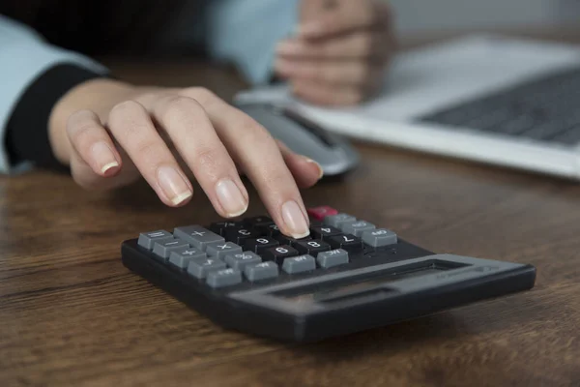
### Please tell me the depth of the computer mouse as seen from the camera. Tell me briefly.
59.5 centimetres, roughly.

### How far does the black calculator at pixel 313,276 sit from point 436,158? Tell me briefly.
About 26.8 centimetres, straight-line.

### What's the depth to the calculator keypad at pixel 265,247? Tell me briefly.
Estimated at 41.4 centimetres.

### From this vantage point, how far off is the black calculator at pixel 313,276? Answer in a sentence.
The black calculator at pixel 313,276 sits about 39.5 centimetres away.

